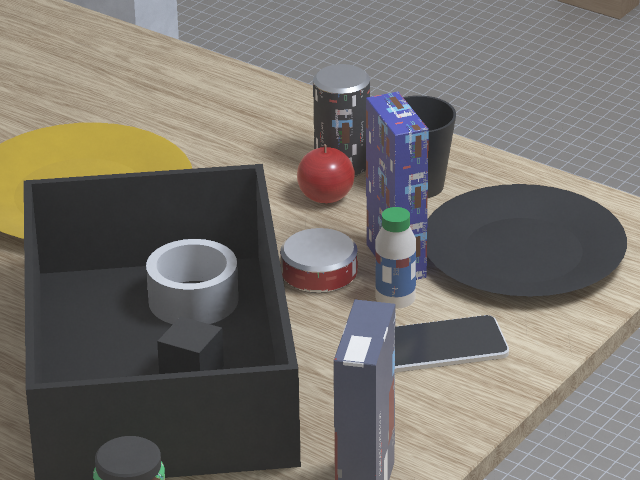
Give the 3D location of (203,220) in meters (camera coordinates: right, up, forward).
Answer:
(-0.128, 0.021, 2.584)

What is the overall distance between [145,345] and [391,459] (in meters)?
0.33

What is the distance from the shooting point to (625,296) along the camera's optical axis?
8.368 feet

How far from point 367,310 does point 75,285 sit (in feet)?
1.60

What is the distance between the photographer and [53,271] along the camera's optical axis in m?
2.60

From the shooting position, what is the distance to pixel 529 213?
2681mm

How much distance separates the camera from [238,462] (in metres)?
2.30

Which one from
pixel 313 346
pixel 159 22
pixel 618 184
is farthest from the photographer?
pixel 618 184

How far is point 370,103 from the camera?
2528mm

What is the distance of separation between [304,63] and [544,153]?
54.5cm

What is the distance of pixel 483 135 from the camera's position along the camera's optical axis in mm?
4209

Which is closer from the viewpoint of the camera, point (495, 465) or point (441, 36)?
point (495, 465)

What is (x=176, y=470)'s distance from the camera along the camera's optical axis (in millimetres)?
2297

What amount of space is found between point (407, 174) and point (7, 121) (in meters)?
0.62

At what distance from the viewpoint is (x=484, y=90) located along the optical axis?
171.08 inches

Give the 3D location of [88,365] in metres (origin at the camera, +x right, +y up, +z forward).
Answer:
(-0.242, -0.131, 2.453)

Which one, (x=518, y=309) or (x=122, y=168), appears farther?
(x=122, y=168)
